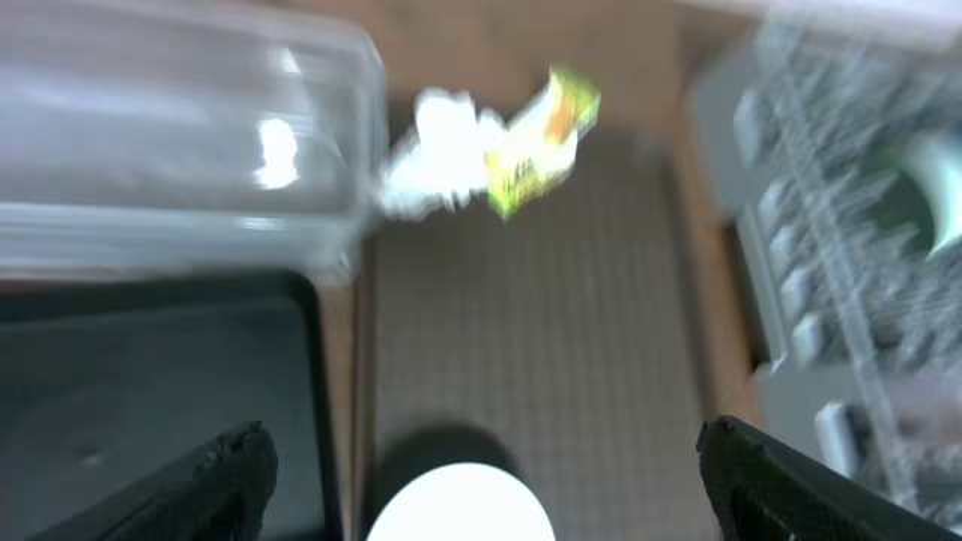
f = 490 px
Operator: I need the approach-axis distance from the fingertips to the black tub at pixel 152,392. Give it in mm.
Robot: roughly 163 mm
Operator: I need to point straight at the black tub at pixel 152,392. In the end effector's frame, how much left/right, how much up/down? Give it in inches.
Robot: 8.1 in left, 5.0 in down
